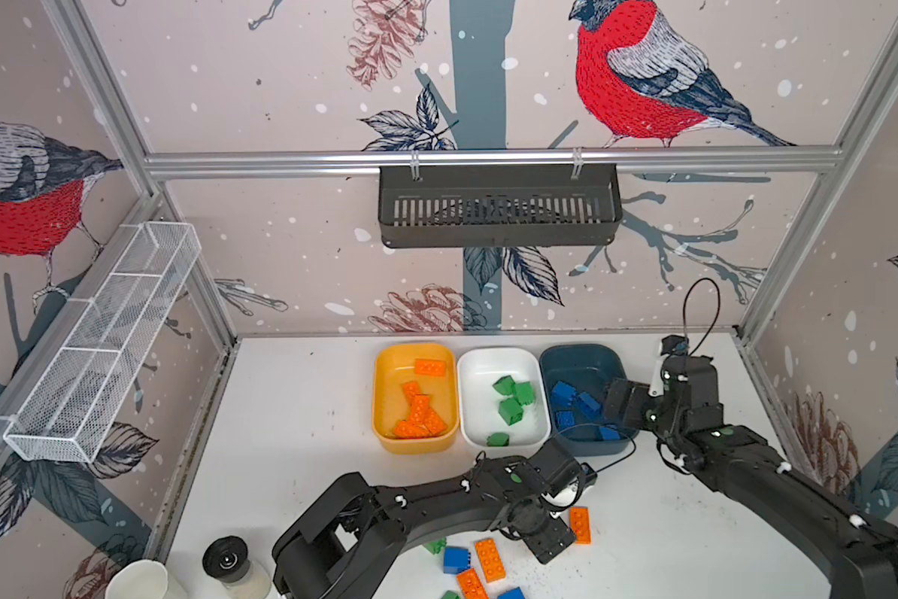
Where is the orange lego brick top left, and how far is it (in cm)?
(412, 427), 106.3 cm
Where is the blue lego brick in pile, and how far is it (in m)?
(453, 555), 0.895 m
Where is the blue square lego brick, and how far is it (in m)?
(561, 391), 1.093 m
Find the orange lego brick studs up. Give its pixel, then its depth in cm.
(489, 557), 88.5 cm
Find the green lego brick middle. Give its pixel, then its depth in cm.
(525, 391), 109.6 cm
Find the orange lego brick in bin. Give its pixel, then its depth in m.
(423, 366), 1.155 m
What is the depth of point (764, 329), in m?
1.230
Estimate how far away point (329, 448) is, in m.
1.057
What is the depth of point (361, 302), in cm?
122.3
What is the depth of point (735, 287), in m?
1.188
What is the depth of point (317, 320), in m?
1.252
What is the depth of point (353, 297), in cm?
121.1
